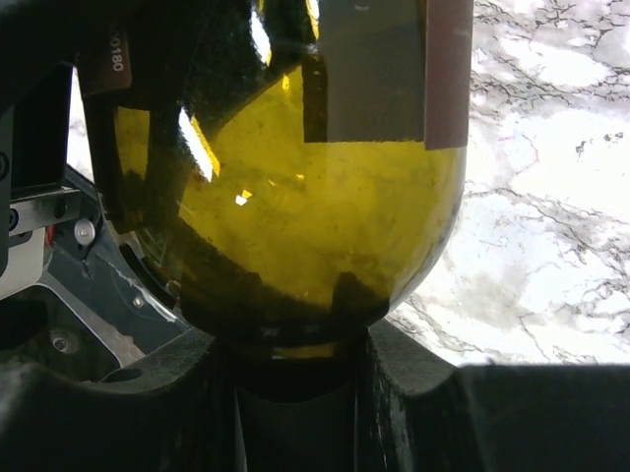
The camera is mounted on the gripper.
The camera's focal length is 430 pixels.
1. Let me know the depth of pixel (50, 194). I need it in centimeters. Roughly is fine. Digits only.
12
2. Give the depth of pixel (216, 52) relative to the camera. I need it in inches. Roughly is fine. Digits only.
3
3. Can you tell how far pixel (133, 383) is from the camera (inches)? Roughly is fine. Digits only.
3
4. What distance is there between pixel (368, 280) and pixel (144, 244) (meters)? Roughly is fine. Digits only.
0.05
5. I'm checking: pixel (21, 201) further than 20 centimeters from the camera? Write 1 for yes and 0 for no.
0
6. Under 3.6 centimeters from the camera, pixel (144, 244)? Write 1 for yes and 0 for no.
0
